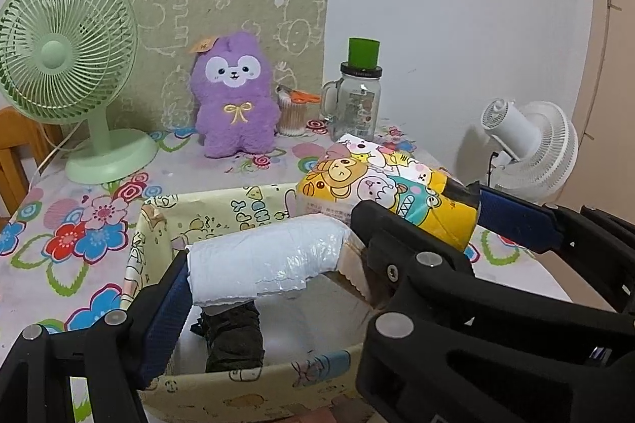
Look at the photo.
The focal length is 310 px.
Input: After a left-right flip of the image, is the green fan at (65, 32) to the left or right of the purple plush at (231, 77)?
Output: Right
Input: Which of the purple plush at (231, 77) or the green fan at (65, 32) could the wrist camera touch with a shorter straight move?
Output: The green fan
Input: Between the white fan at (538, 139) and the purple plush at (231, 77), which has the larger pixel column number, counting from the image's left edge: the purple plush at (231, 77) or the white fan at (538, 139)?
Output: The white fan
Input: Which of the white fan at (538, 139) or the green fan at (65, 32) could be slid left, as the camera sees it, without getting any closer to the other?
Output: The green fan
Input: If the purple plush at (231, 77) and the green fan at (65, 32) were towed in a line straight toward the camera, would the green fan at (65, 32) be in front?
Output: Yes
